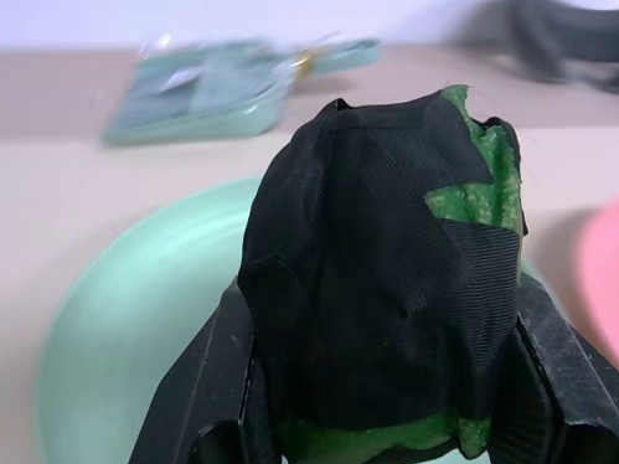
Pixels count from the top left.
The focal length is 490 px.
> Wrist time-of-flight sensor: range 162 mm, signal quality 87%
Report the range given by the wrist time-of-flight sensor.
The wrist time-of-flight sensor gives a range of 162 mm.
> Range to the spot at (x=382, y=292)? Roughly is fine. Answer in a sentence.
The z-distance from the camera to the spot at (x=382, y=292) is 62 mm.
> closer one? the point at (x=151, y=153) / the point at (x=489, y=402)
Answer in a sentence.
In the comparison between the point at (x=151, y=153) and the point at (x=489, y=402), the closer to the camera is the point at (x=489, y=402).
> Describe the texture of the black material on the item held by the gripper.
Finely ribbed fabric
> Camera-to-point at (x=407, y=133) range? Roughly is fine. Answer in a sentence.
Along the camera's viewing axis, the point at (x=407, y=133) is 67 mm out.
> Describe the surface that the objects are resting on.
A pale, light-coloured tabletop
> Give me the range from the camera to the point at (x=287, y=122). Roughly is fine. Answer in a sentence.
Seen from the camera, the point at (x=287, y=122) lies at a depth of 350 mm.
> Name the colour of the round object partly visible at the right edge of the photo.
Pink
